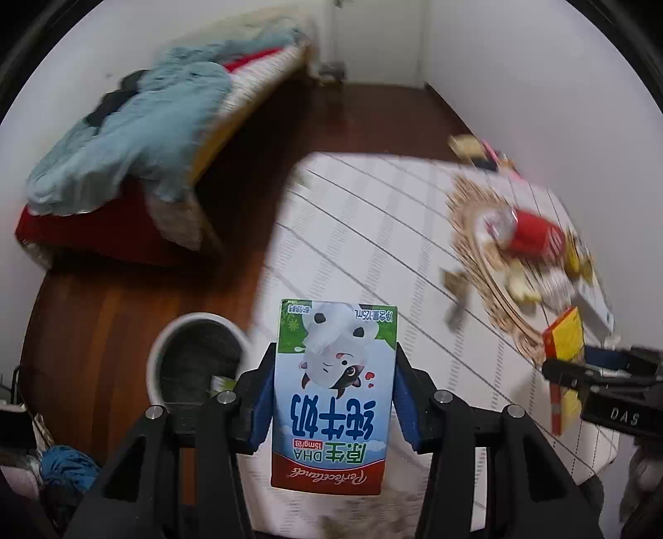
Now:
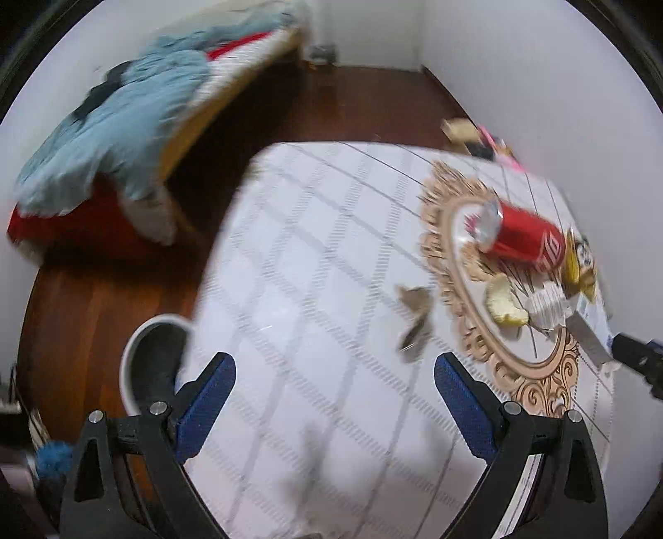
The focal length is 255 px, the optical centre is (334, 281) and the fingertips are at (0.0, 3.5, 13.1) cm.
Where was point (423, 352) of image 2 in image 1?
[464, 325]
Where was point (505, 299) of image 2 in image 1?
[522, 284]
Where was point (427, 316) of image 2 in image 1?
[464, 297]
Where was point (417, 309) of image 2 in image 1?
[455, 292]
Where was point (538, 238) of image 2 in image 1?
[543, 235]
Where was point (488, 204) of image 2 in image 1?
[503, 210]
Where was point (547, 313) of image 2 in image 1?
[555, 294]
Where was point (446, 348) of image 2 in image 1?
[481, 323]
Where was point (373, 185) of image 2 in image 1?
[408, 193]
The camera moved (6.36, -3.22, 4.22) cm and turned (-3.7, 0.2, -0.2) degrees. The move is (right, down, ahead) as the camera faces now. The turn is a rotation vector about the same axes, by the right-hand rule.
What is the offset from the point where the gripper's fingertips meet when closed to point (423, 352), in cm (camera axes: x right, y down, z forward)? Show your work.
Same point in image 1: (464, 325)
Lens distortion: large, but it has little effect on this depth
Corrected for the turn = (464, 325) rotated by (3.7, -0.2, 0.2) degrees = (462, 309)
Shift in y = 309 - 352 = -43 px
Pixels from centre = 309 - 281 = 28 px
Depth = (focal length · move down - pixels from centre · move ahead) / shift = (255 · (-3.22) - 28 · 4.22) / (-43) = (-821.1 - 118.16) / (-43) = -939.26 / (-43) = 21.8 cm
Right of the camera ≈ 8.2 cm
Down from the camera ≈ 6.5 cm
Offset = (right, down, depth) - fingertips = (8.2, 6.5, 21.8) - (0.0, 3.5, 13.1) = (8.2, 3.0, 8.7) cm
Between the fingers? no
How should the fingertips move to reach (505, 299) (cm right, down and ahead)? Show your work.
Same point in image 1: (522, 284)
Lens distortion: too large to triangulate
Depth by eye ≈ 22.9 cm
Right of the camera ≈ 18.4 cm
Down from the camera ≈ 2.0 cm
Offset = (right, down, depth) - fingertips = (18.4, 2.0, 22.9) - (0.0, 3.5, 13.1) = (18.4, -1.5, 9.8) cm
Between the fingers? no
